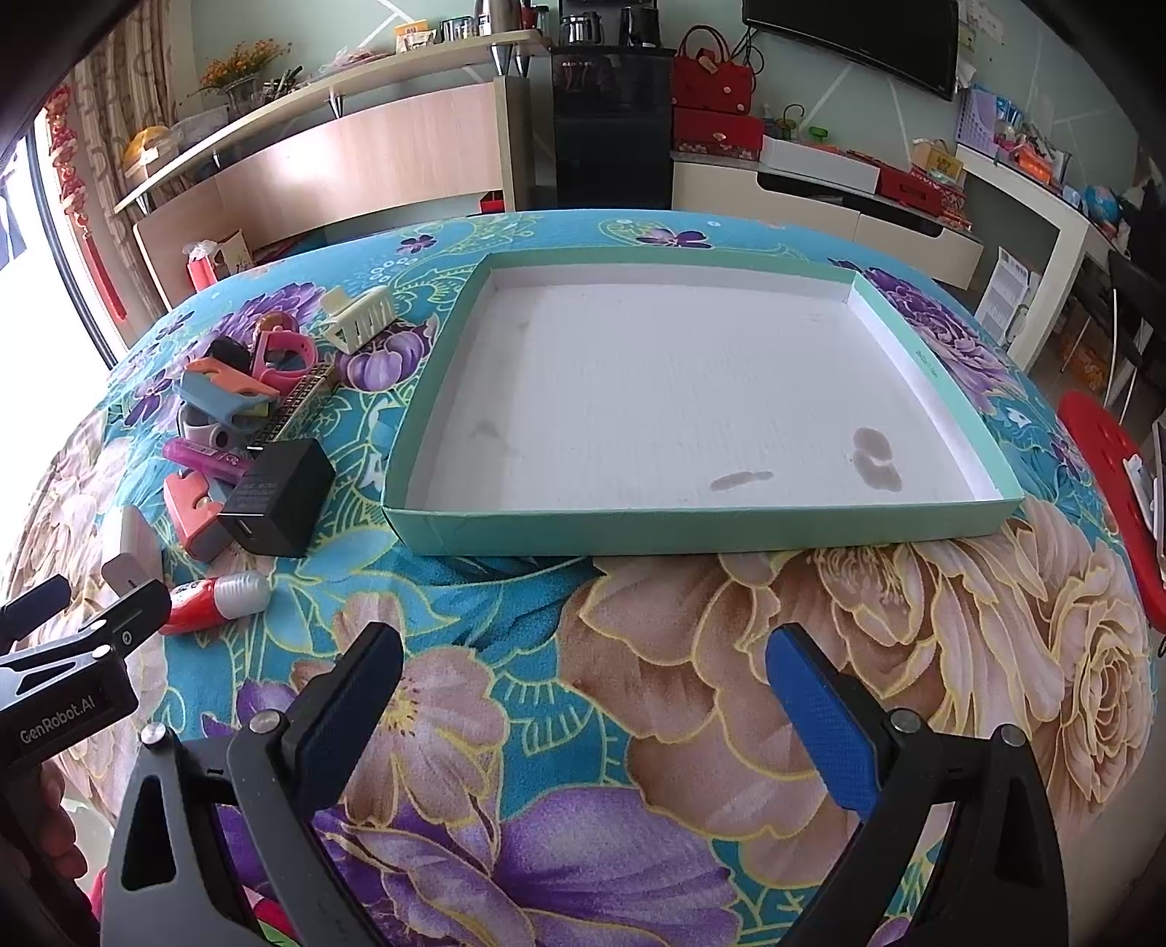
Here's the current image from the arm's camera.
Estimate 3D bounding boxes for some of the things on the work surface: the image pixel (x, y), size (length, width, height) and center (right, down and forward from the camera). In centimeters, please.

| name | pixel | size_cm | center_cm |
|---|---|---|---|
| shallow green white tray | [635, 400] | [33.8, 23.9, 2.8] | [9.0, -6.7, 22.8] |

